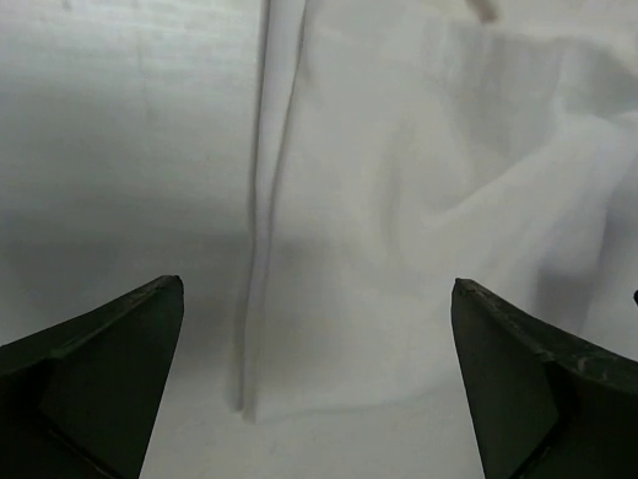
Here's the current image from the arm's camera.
Judging by eye, pixel (124,369) is 11 centimeters from the camera.
The range from the camera to the shirt near (439,181) is 26 centimeters.
The depth of pixel (155,10) is 18 centimeters.
